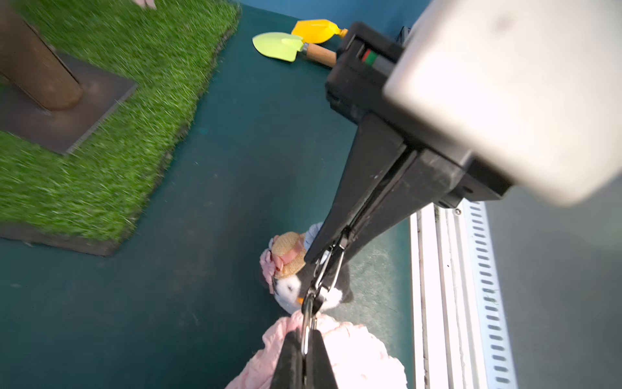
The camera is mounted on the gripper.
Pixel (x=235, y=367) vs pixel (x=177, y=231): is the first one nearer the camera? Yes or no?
Yes
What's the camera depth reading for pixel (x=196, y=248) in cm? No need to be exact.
26 centimeters
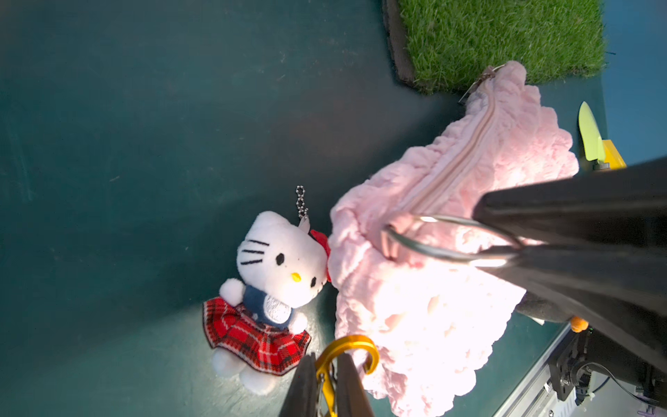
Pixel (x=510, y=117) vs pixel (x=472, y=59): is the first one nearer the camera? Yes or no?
Yes
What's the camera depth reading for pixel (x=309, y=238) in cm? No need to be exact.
14 centimeters
